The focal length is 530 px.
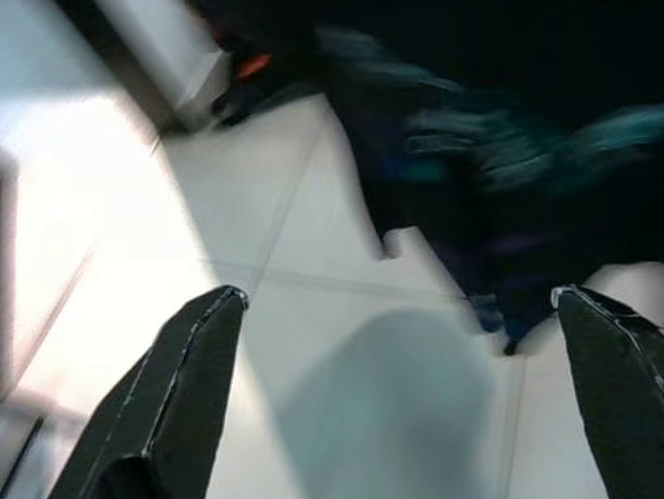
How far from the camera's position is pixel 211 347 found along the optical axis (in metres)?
0.09

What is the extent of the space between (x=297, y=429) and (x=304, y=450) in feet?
0.12

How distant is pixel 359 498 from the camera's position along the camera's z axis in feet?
2.80

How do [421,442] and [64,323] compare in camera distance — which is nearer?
[421,442]

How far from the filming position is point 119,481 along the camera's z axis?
0.07 meters

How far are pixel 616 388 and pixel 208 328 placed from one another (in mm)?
69

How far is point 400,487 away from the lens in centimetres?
84.6

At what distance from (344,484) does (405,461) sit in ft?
0.35

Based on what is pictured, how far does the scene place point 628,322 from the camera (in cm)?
8.9

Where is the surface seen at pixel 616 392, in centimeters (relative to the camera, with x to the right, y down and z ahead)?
(4.7, 2.4, 8.5)

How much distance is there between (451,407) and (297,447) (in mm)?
269

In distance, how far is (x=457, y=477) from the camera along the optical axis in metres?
0.83

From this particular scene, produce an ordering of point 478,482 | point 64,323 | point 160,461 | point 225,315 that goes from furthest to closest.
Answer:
point 64,323 > point 478,482 > point 225,315 > point 160,461

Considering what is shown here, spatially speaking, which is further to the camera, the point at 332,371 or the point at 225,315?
the point at 332,371

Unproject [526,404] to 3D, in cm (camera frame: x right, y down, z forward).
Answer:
(31.7, 25.1, 85.1)

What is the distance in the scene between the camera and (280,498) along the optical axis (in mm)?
886

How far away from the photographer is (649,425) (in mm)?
76
